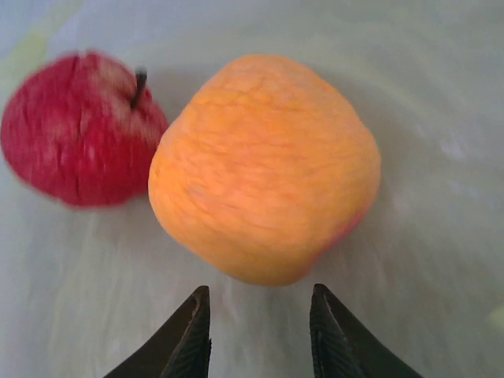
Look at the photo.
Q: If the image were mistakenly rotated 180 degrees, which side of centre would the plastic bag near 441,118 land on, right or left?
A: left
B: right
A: A: left
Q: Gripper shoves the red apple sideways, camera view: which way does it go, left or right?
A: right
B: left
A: B: left
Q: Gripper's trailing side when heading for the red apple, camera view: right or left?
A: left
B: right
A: B: right
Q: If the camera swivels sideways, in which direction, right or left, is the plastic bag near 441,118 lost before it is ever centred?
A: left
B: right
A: A: left
